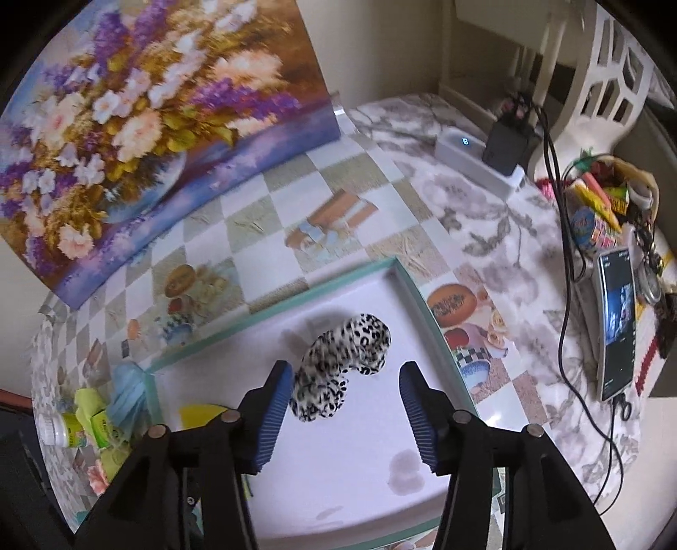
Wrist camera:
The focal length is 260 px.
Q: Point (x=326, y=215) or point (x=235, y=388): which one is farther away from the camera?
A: point (x=326, y=215)
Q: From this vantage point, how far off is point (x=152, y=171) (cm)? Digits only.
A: 23.8
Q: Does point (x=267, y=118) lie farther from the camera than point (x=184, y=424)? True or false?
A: true
